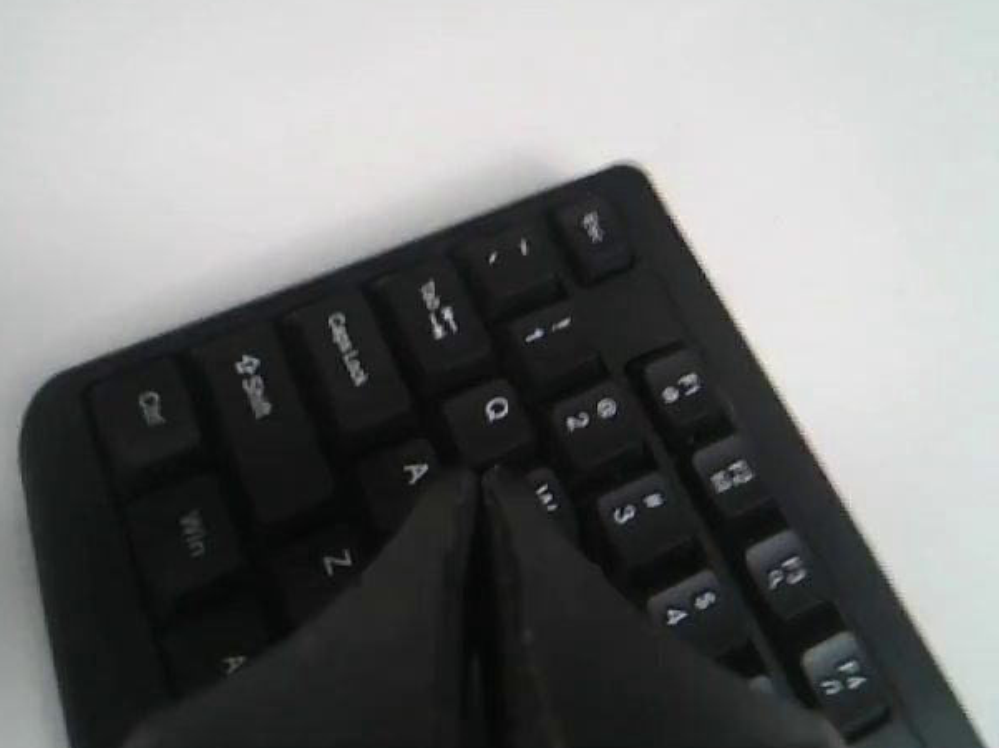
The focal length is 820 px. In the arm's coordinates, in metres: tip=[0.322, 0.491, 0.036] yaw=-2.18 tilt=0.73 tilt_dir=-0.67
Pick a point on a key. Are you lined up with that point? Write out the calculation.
Key: at (415, 471)
Where the gripper would land if lowered vertically: (456, 594)
Gap right in the picture: about -0.009 m
Gap up in the picture: about 0.020 m
Picture right, in the arm's axes = (cos(yaw), sin(yaw)) = (cos(-2.18), sin(-2.18)) = (-0.572, -0.820)
Picture up, in the arm's axes = (-sin(yaw), cos(yaw)) = (0.820, -0.572)
Move = gap right * picture right + gap up * picture up = -0.009 * (-0.572, -0.820) + 0.020 * (0.820, -0.572) = (0.022, -0.004) m
Goal = tip + move = (0.322, 0.491) + (0.022, -0.004) = (0.344, 0.487) m
Distance to move = sqrt(0.022^2 + (-0.004)^2) = 0.022 m
Lined up (within 0.02 m)? 0.022 >= 0.02, so no
